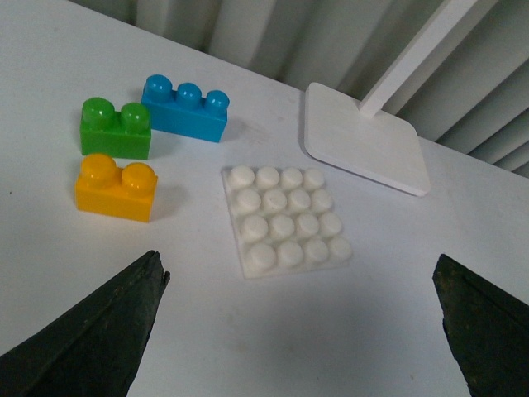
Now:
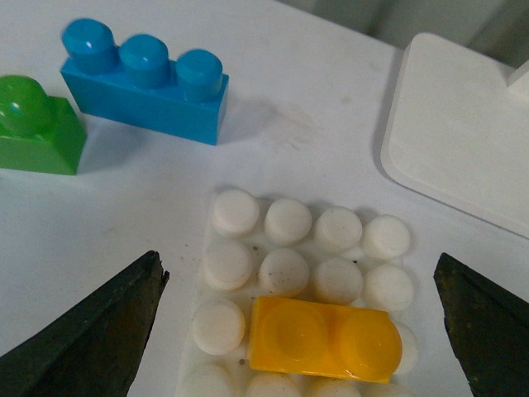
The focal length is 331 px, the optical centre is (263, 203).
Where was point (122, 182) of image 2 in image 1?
[175, 163]
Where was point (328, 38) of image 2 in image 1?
[261, 84]
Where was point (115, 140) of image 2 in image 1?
[163, 141]
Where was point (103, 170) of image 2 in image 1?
[162, 157]
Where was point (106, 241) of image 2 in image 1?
[176, 192]
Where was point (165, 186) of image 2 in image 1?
[198, 164]
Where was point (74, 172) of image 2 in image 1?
[146, 158]
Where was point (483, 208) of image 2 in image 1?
[357, 168]
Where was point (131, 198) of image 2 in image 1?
[182, 170]
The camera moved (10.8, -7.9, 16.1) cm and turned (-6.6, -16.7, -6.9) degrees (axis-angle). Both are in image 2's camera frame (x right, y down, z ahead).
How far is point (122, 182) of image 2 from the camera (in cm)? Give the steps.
Same point in image 1: (175, 163)
Lens distortion: small
Corrected for the turn = (175, 163) rotated by (6.6, 16.7, 6.9) degrees = (280, 121)
Parallax in x = 280 − 122 = 158 px
Pixels from centre = 280 − 263 = 17 px
Depth = (focal length × move right − pixels from centre × move ahead) ÷ parallax = (331 × 10.8 − 17 × 16.1) ÷ 158 = (3574.8 − 273.7) ÷ 158 = 3301.1 ÷ 158 = 20.9 cm
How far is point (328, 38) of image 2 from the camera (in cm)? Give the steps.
Same point in image 1: (261, 84)
Lens distortion: small
Corrected for the turn = (261, 84) rotated by (6.6, 16.7, 6.9) degrees = (381, 38)
Parallax in x = 381 − 328 = 53 px
Pixels from centre = 381 − 263 = 118 px
Depth = (focal length × move right − pixels from centre × move ahead) ÷ parallax = (331 × 10.8 − 118 × 16.1) ÷ 53 = (3574.8 − 1899.8) ÷ 53 = 1675 ÷ 53 = 31.6 cm
